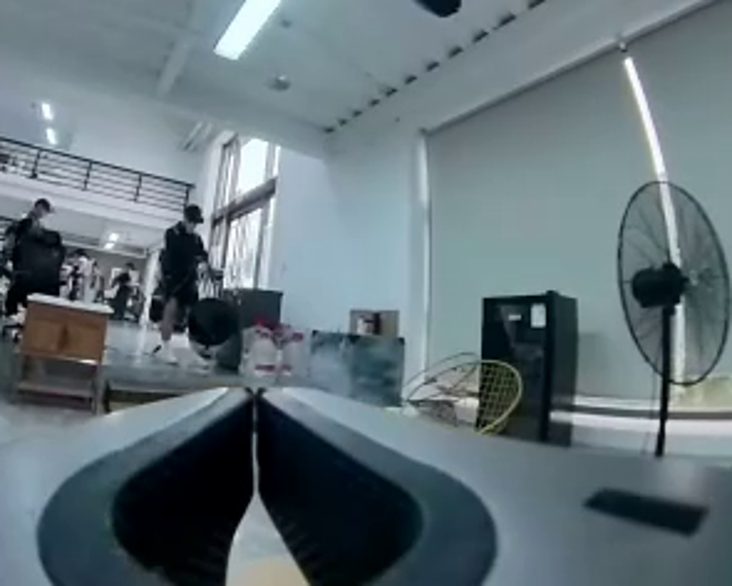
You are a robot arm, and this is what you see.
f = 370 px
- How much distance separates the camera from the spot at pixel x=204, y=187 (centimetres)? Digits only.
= 602
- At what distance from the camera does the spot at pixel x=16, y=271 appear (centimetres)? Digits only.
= 249
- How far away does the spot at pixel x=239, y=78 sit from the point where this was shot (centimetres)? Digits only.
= 275
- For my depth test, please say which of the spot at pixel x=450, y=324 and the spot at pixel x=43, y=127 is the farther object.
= spot at pixel x=43, y=127
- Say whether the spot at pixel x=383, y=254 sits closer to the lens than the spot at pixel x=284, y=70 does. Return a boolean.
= false
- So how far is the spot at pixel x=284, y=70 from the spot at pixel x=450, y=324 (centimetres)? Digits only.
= 249
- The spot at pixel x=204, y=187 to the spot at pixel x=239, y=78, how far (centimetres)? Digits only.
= 374
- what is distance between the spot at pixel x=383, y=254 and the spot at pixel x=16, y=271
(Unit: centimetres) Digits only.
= 345
